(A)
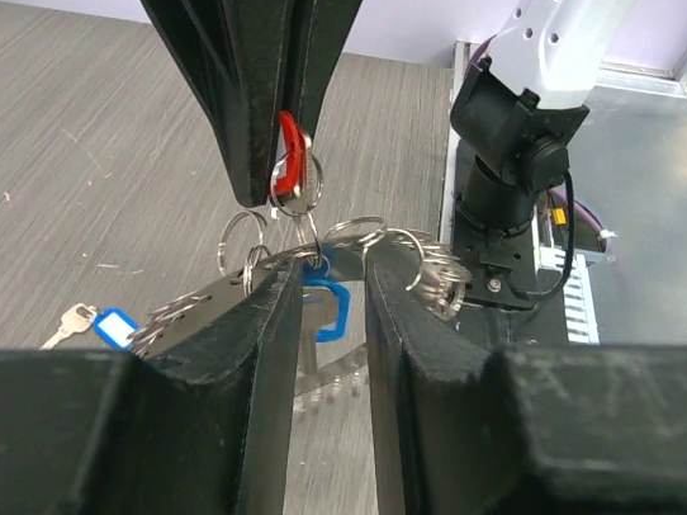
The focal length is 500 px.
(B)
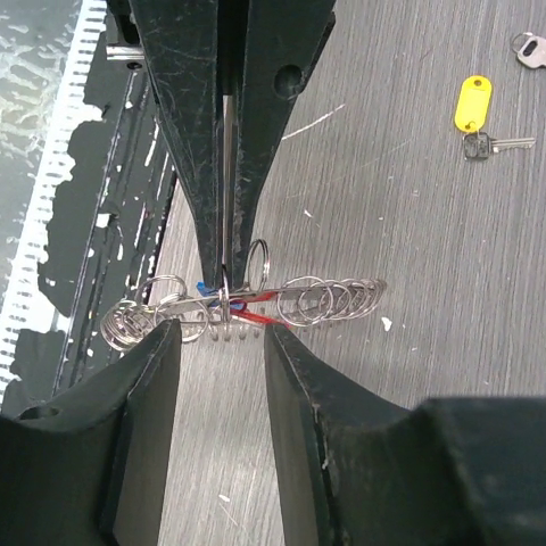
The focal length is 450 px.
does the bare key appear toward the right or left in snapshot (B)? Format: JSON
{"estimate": "right"}

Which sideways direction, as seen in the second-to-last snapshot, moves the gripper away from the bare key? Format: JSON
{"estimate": "right"}

